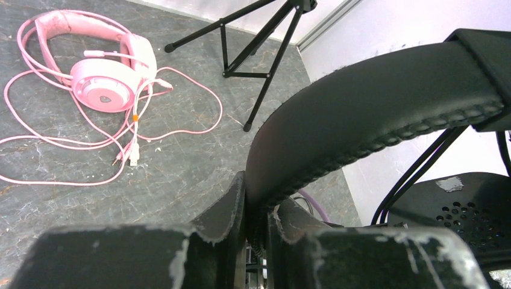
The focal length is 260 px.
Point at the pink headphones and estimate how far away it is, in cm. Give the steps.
Pixel: (103, 81)
Endpoints: (26, 21), (139, 85)
Size in pixels = √((139 - 26)² + (85 - 21)²) = 130 px
Physical size ≈ 22.3 cm
Distance from the camera = focal length × physical size / size in pixels = 260 × 22.3 / 130 = 44.6 cm
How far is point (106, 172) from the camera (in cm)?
44.9
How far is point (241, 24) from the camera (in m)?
0.813
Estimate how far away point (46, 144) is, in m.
0.412
